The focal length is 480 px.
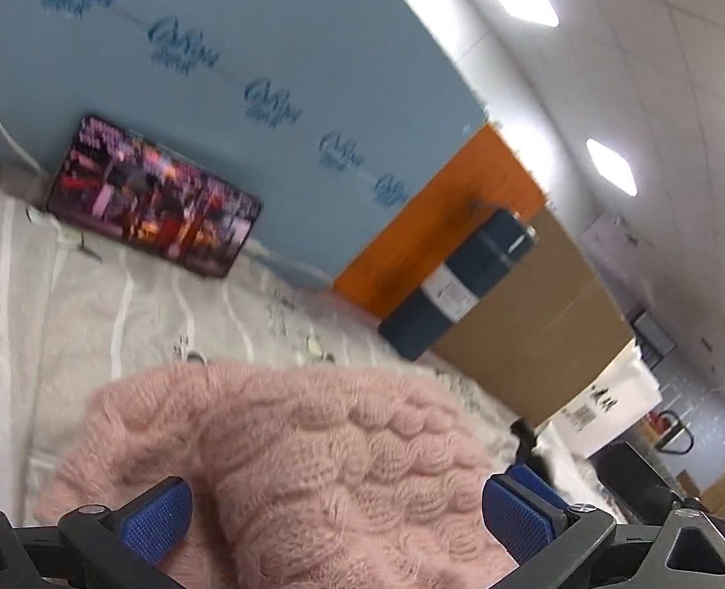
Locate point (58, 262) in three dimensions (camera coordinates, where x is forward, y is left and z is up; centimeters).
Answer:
(22.3, 16.3, 2.3)

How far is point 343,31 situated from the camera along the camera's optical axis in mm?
332

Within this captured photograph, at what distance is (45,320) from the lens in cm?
18.8

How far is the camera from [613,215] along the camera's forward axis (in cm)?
578.6

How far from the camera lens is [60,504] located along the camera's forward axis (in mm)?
107

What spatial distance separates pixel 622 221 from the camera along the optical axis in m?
5.606

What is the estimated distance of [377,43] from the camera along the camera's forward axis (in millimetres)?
355

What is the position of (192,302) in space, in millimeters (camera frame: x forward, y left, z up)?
(310, 114, -3)

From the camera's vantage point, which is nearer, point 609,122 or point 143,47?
point 143,47

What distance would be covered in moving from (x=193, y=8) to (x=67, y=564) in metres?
0.313

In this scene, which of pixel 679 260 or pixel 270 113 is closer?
pixel 270 113

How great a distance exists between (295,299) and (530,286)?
1.362 ft

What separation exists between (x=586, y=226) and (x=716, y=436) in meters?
3.446

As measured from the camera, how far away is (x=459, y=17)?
391.8 centimetres

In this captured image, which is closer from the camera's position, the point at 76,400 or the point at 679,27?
the point at 76,400

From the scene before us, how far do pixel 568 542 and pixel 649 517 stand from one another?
0.108m

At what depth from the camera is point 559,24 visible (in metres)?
3.075

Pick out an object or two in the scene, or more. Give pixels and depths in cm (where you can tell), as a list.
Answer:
- cardboard box [543, 308]: 74.9 cm
- fluffy pink cable-knit sweater [325, 456]
- dark blue bottle [457, 283]: 56.7 cm
- colourful screen [155, 222]: 32.0 cm
- light blue foam board [222, 39]: 28.8 cm
- orange panel [434, 219]: 60.0 cm
